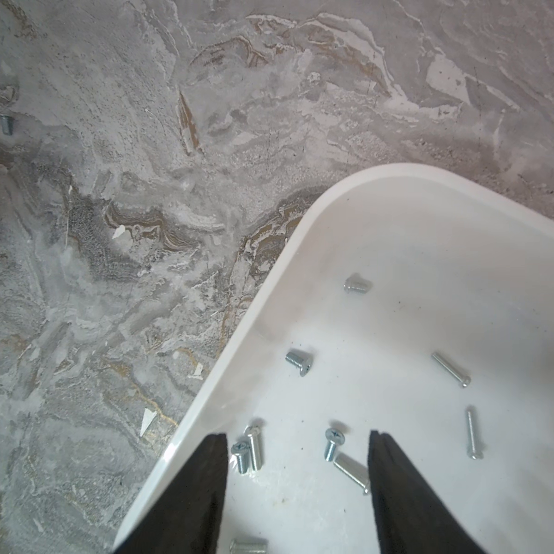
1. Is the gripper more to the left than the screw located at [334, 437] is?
yes
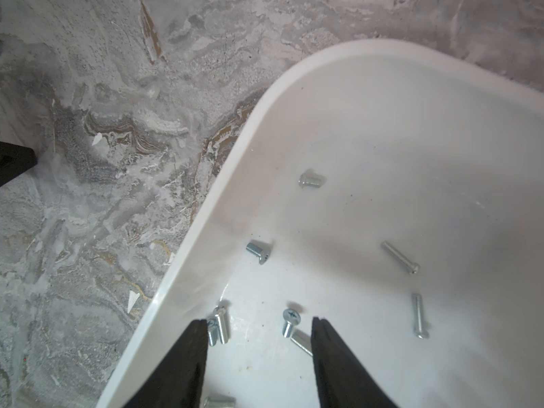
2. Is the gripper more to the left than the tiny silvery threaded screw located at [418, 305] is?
yes
